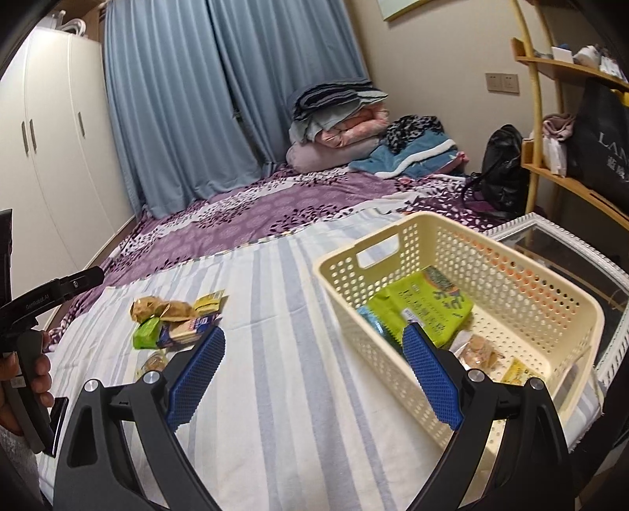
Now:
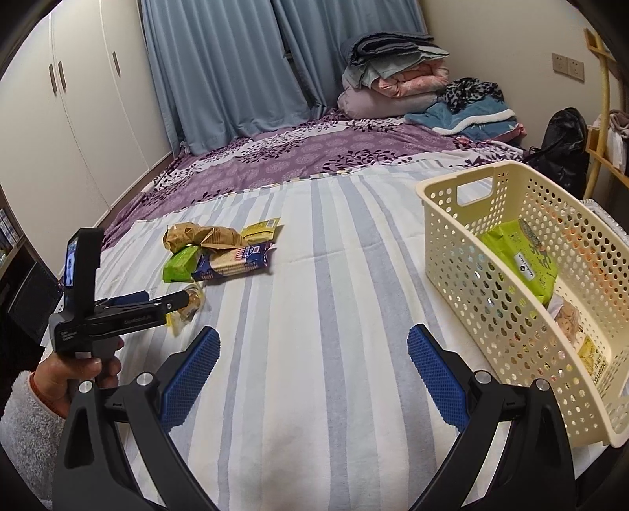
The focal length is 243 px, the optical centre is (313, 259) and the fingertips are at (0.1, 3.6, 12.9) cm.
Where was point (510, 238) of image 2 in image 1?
[402, 295]
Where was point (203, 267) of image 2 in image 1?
[164, 337]
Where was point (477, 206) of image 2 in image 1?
[384, 263]
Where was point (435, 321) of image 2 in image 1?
[347, 370]
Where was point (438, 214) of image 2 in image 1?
[328, 290]
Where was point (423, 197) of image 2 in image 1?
[315, 274]
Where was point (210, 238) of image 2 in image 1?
[167, 312]
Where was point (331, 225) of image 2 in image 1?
[266, 293]
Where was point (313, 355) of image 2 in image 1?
[249, 404]
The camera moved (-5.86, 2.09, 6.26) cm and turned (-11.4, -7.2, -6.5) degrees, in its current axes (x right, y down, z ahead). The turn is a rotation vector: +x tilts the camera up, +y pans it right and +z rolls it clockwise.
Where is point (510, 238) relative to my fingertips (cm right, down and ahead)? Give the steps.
Match in image 1: (402, 295)
Lens distortion: too large to triangulate
Estimated depth ≈ 16.2 cm
Right of the camera ≈ 17.5 cm
Down from the camera ≈ -1.8 cm
From the fingertips = (right, down, depth) − fingertips = (17.5, -1.8, 16.2) − (0.1, 3.6, 12.9) = (17.4, -5.4, 3.3) cm
Would the fingertips close on that exact spot? no
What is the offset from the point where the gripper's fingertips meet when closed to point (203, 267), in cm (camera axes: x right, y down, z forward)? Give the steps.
Match in image 1: (164, 337)
Lens distortion: too large to triangulate
Estimated depth ≈ 31.8 cm
Right of the camera ≈ -15.6 cm
Down from the camera ≈ 1.3 cm
From the fingertips = (right, down, depth) − fingertips = (-15.6, 1.3, 31.8) − (0.1, 3.6, 12.9) = (-15.7, -2.3, 18.9) cm
Would the fingertips close on that exact spot? no
